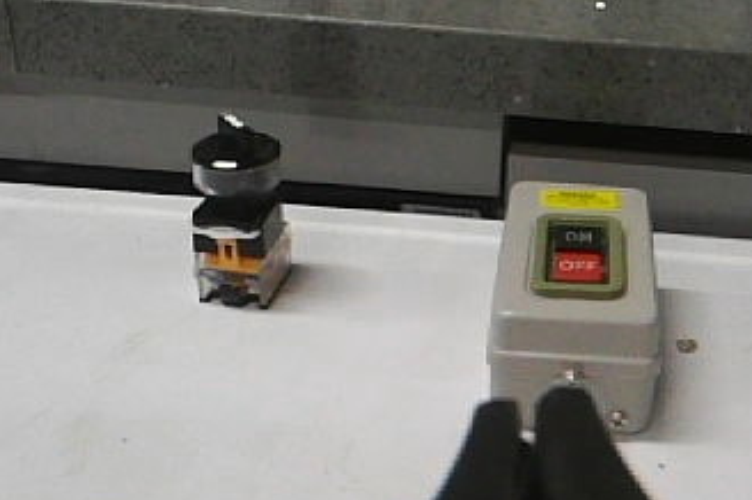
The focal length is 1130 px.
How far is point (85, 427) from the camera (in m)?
0.388
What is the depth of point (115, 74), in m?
0.510
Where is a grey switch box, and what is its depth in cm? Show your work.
Pixel: (576, 306)
Endpoints: (492, 302), (659, 314)
Size in pixels = sqrt((659 - 492)^2 + (314 - 302)^2) = 167 px
Real size: about 5.6 cm
Distance = focal length * real size / size in pixels = 1130 * 5.6 / 167 = 37.9 cm
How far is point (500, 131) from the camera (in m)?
0.522
